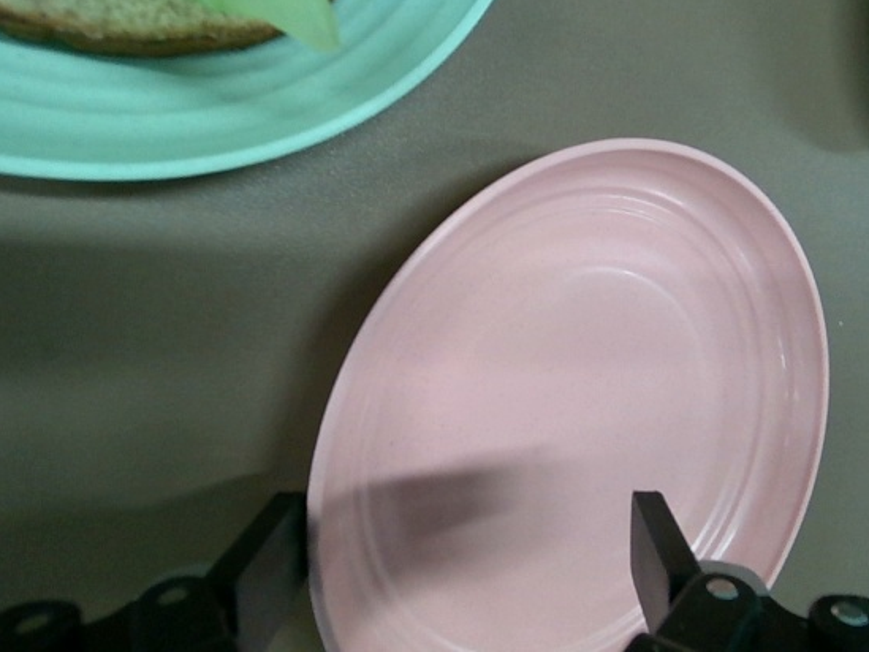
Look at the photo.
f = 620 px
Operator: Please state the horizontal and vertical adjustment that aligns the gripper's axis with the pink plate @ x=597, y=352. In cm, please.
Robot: 4.0 centimeters right, 3.4 centimeters up.
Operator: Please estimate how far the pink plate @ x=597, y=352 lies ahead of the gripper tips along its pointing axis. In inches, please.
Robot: 1.8 inches.
